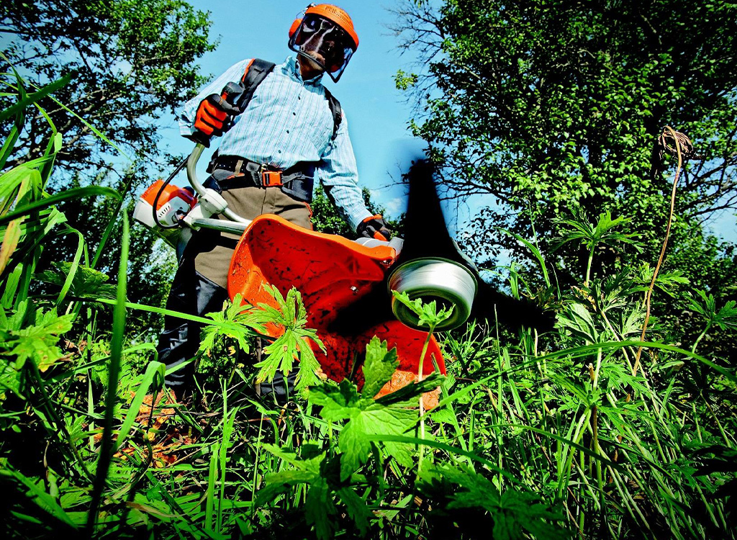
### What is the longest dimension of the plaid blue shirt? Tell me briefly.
I make the plaid blue shirt about 0.79 m.

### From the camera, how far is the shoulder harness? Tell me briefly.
1.67 m or so.

